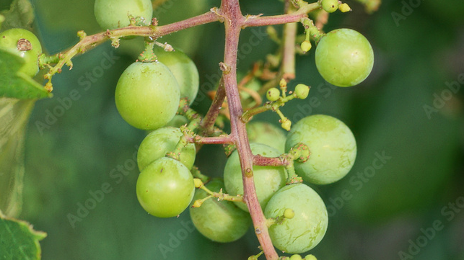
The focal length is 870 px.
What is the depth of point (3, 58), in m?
0.156
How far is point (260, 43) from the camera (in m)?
0.268
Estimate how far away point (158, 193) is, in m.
0.164
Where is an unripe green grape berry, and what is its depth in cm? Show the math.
Location: (323, 148)
Edge pixels: (309, 116), (338, 179)
Apparent size = √((338 − 309)² + (179 − 116)²) = 69 px
Real size ≈ 1.5 cm
Distance from the camera = focal length × real size ÷ apparent size = 870 × 1.5 ÷ 69 = 18.9 cm
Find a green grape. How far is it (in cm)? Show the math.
Location: (301, 220)
Edge pixels: (296, 184), (298, 253)
Apparent size = √((298 − 296)² + (253 − 184)²) = 69 px
Real size ≈ 1.3 cm
Distance from the camera = focal length × real size ÷ apparent size = 870 × 1.3 ÷ 69 = 16.4 cm
